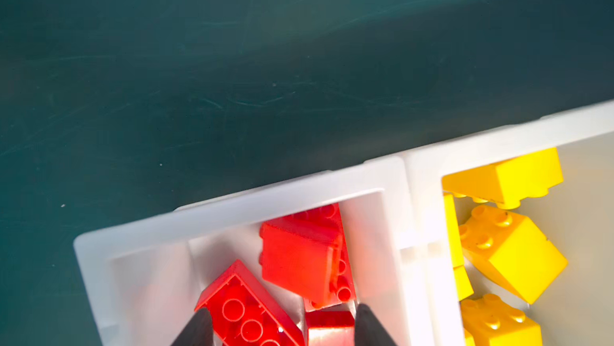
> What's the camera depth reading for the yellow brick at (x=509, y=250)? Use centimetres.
15 centimetres
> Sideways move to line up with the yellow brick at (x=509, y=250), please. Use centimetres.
13 centimetres right
